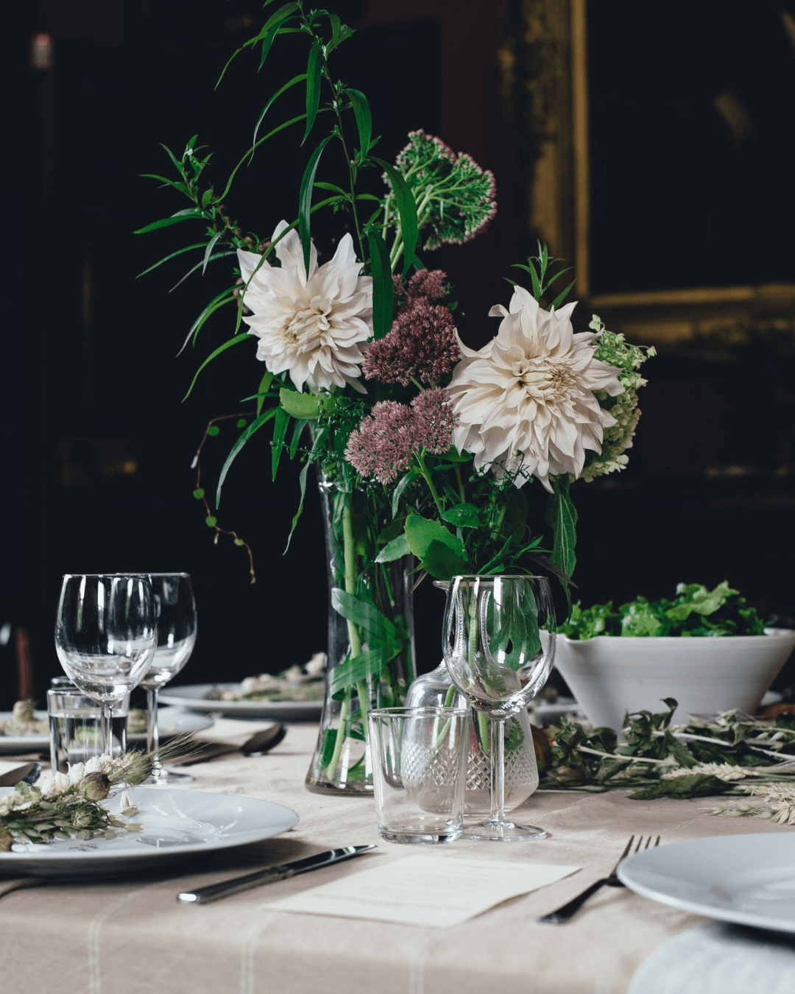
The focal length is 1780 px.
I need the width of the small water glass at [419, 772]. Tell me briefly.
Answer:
Close to 0.07 m.
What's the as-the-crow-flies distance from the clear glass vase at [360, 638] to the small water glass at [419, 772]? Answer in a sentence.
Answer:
The distance is about 0.22 m.
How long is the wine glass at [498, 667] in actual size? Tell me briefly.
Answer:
Looks like 0.19 m.
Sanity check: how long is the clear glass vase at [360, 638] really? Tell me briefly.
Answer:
Approximately 0.25 m.
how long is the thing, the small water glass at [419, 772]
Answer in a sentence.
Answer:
It comes to about 0.10 m.
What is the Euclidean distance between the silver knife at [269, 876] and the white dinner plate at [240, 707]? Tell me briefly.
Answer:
Approximately 0.86 m.
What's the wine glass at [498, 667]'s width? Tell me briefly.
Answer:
roughly 0.07 m
